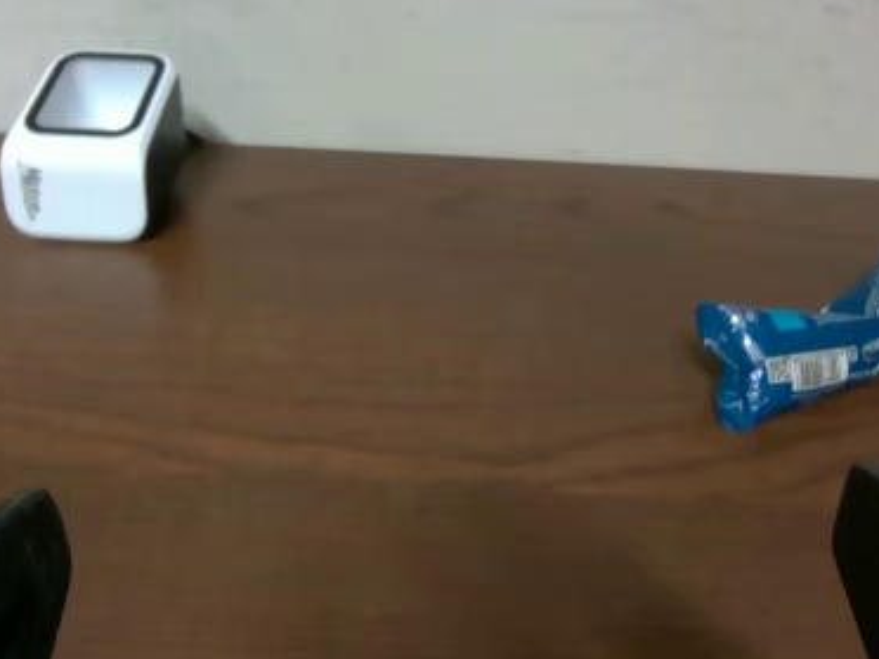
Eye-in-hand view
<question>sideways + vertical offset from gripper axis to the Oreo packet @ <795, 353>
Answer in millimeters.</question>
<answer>169 mm to the right; 114 mm down</answer>
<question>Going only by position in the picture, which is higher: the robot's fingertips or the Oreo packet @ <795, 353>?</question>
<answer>the Oreo packet @ <795, 353></answer>
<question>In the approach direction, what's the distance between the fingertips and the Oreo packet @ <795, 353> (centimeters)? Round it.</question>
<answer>24 cm</answer>
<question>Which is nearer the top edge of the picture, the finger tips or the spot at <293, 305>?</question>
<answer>the spot at <293, 305></answer>
